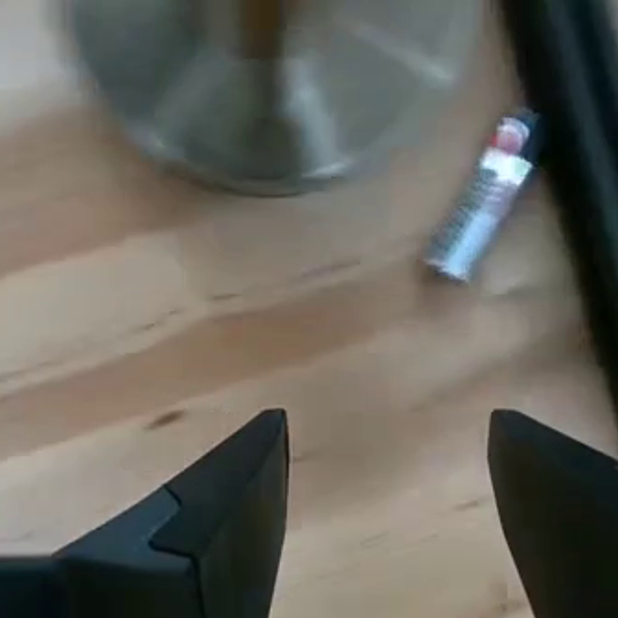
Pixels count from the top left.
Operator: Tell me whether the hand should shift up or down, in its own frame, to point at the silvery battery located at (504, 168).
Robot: Move the gripper up.
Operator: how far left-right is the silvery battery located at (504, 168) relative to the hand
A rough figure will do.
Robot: That's 3 centimetres right.
